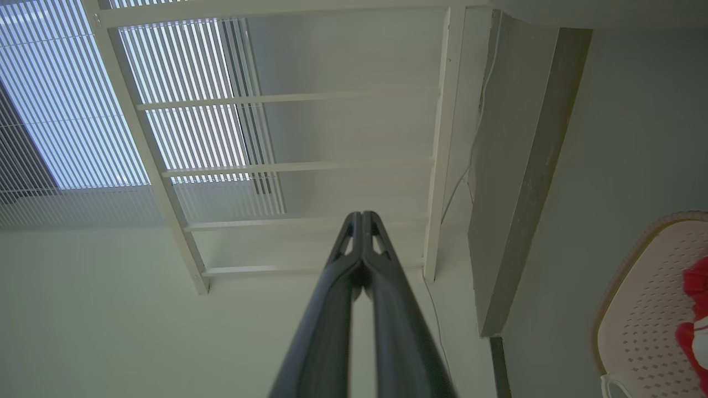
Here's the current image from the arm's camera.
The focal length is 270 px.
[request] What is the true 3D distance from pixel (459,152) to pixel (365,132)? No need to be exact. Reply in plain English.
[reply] I get 33 cm.
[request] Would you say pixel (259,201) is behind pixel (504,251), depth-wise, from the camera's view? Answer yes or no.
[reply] Yes.
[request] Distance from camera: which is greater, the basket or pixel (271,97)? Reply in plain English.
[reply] Pixel (271,97) is farther.
